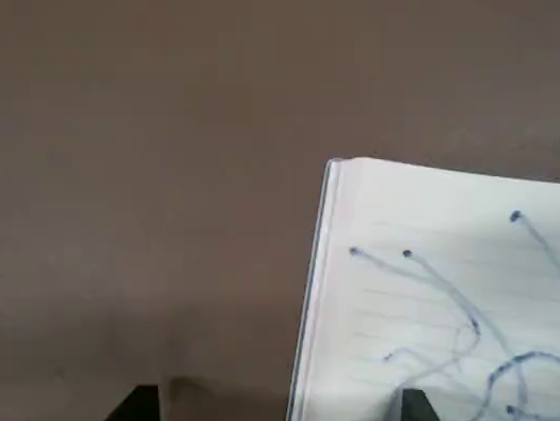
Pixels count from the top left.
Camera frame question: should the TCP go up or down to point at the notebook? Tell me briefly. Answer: Shift up.
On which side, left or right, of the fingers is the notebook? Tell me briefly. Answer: I'd say right.
